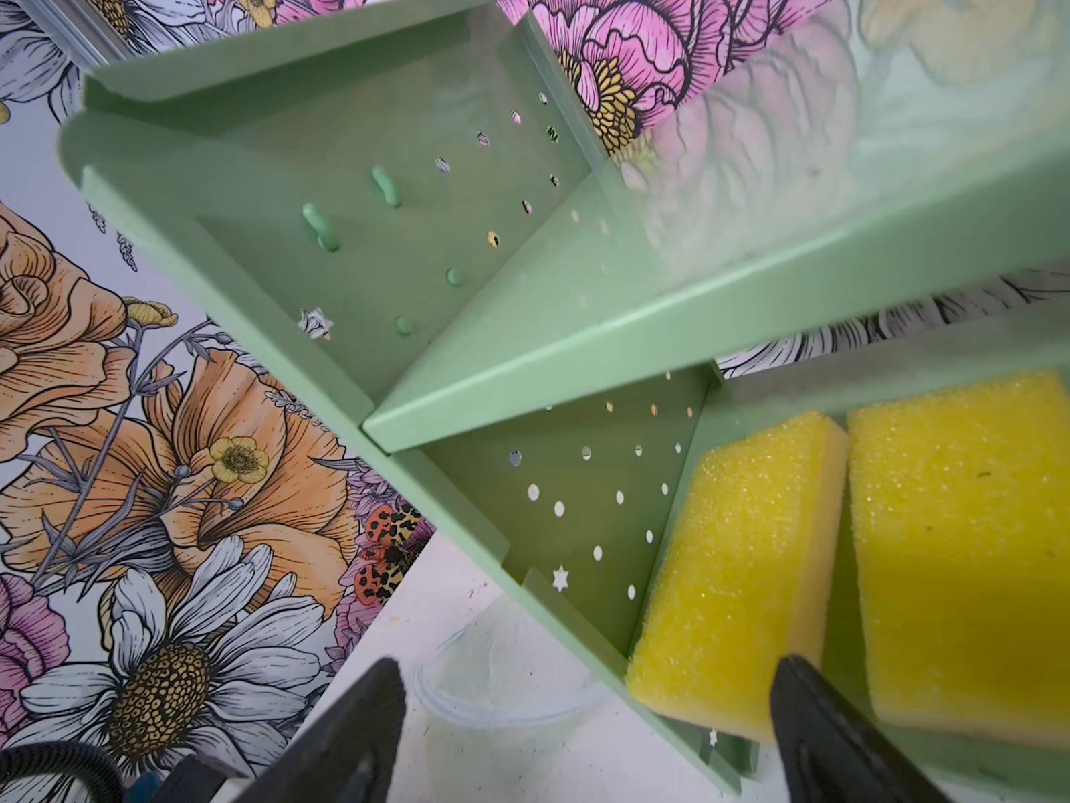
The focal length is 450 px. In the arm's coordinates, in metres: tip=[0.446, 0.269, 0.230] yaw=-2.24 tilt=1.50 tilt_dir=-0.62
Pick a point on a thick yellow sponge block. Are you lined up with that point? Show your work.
Thick yellow sponge block: at (736, 609)
Going straight down, the gripper lands: below the picture
Error right in the picture: about 0.024 m
Error up in the picture: about 0.047 m
Picture right, in the arm's axes = (cos(yaw), sin(yaw)) = (cos(-2.24), sin(-2.24)) = (-0.620, -0.784)
Picture up, in the arm's axes = (-sin(yaw), cos(yaw)) = (0.784, -0.620)
Move = error right * picture right + error up * picture up = 0.024 * (-0.620, -0.784) + 0.047 * (0.784, -0.620) = (0.022, -0.048) m
Goal = tip + move = (0.446, 0.269) + (0.022, -0.048) = (0.468, 0.221) m
Length of the move = sqrt(0.022^2 + (-0.048)^2) = 0.053 m
Lined up (within 0.02 m)? 0.053 >= 0.02, so no
